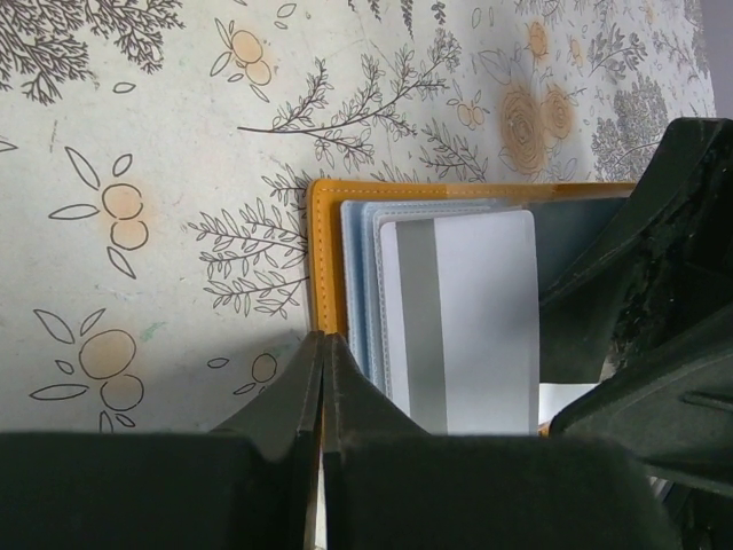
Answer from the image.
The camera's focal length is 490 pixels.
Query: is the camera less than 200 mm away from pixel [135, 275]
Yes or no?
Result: yes
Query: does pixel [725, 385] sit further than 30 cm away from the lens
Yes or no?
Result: no
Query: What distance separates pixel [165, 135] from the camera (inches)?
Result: 4.9 in
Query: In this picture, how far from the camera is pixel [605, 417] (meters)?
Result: 0.128 m
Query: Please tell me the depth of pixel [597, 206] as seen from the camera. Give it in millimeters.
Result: 191 mm
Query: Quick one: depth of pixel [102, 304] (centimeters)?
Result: 11.1 cm
